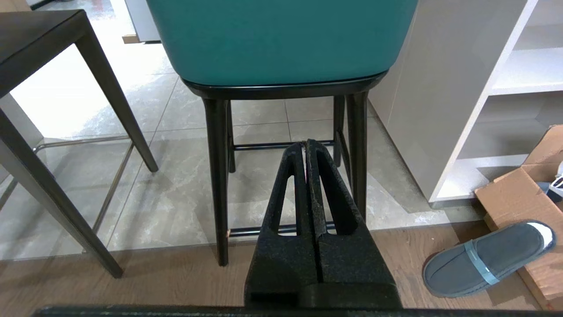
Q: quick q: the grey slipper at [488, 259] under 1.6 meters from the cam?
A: yes
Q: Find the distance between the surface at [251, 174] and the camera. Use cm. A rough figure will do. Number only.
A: 104
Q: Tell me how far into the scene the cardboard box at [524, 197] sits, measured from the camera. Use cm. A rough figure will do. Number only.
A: 67
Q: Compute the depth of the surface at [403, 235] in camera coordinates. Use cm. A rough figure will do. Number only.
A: 83
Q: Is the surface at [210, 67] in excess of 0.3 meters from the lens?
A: yes
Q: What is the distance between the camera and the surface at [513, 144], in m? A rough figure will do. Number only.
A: 0.94
